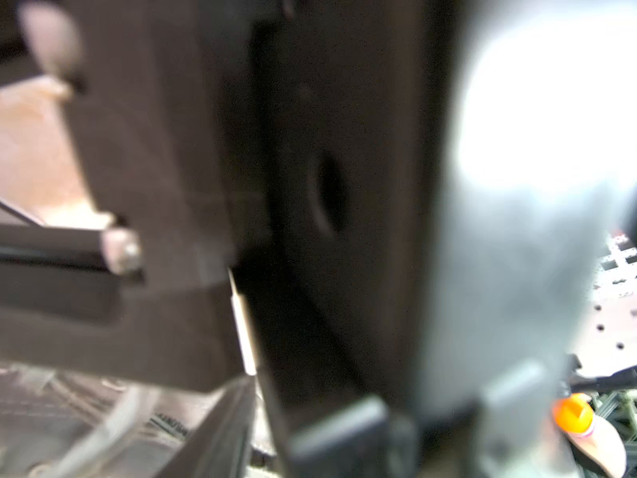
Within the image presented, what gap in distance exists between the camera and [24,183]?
148 millimetres

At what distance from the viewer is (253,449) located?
0.431 feet

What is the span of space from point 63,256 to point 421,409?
64mm

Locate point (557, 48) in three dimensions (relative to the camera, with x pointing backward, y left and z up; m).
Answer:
(-0.019, -0.017, 0.013)

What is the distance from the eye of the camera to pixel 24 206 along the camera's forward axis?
144mm

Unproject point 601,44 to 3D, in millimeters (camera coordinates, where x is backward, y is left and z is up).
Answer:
(-20, -21, 14)

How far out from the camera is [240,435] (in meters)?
0.08

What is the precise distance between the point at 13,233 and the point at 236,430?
68 mm

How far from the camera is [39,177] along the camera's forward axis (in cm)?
15.4

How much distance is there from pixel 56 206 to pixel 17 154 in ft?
0.11

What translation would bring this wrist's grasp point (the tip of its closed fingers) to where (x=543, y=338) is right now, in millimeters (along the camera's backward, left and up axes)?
(68, -23, 40)

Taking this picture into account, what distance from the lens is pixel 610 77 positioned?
0.81 inches

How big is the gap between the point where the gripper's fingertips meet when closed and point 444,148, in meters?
0.09

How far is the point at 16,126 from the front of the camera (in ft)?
0.51

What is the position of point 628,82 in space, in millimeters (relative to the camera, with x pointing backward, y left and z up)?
(-21, -24, 12)

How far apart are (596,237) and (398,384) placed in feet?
0.07

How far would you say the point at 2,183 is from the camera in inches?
5.57

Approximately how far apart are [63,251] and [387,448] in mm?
63

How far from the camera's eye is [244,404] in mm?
85

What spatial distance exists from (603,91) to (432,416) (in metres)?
0.03
